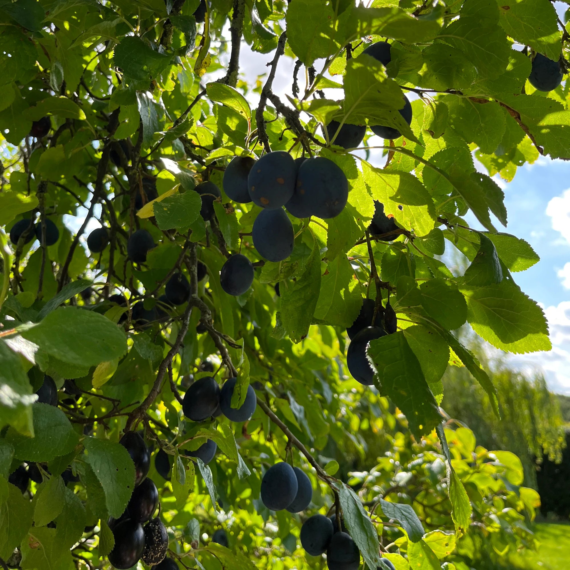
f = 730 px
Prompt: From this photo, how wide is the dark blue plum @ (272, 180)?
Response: about 2.6cm

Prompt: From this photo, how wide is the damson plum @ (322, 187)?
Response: about 2.7cm

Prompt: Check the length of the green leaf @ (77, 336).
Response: about 4.6cm

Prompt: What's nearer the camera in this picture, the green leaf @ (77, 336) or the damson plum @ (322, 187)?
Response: the green leaf

